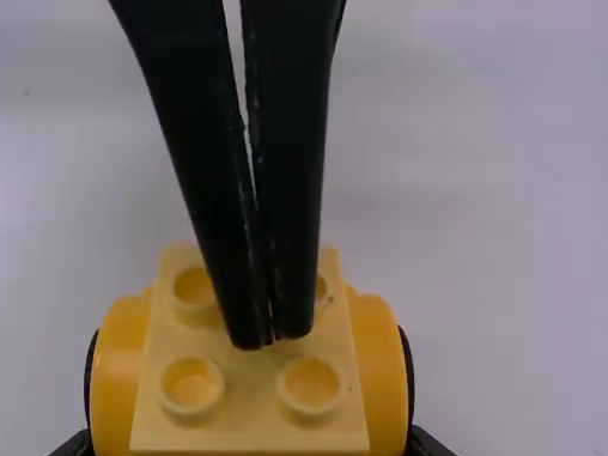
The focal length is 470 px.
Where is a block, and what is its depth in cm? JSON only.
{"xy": [272, 418], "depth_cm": 6.3}
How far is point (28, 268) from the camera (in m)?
0.14
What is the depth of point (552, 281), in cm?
13.1
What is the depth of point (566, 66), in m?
0.21
